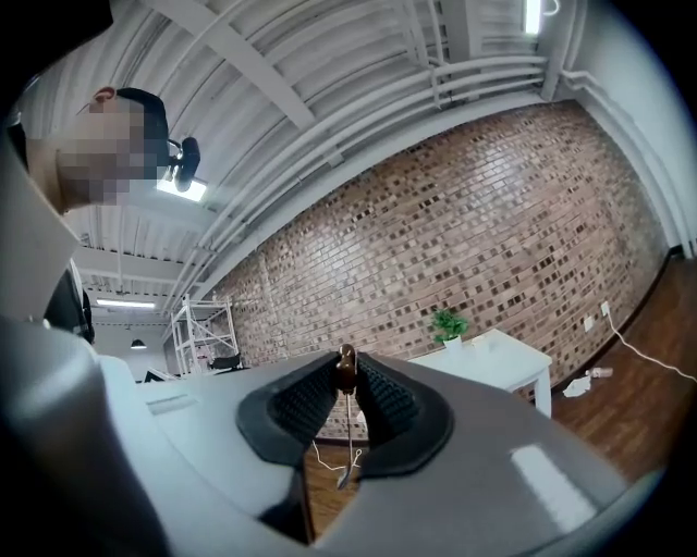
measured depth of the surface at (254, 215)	64.3 inches
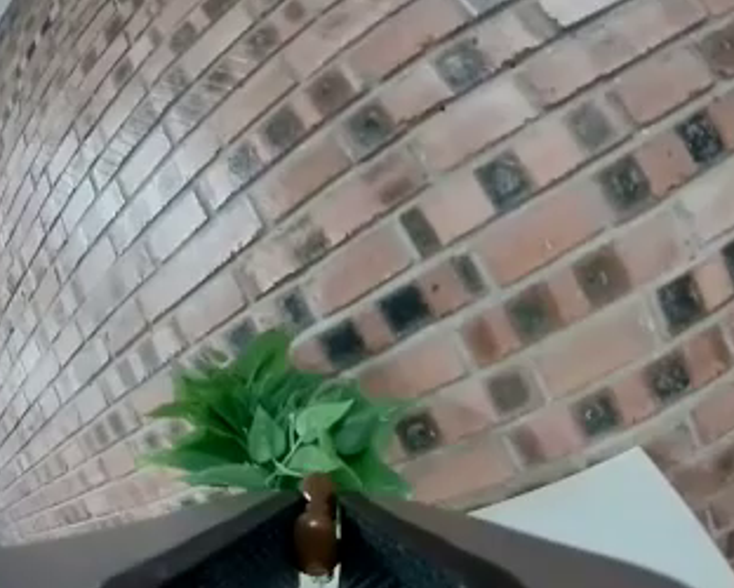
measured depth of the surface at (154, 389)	18.3 inches
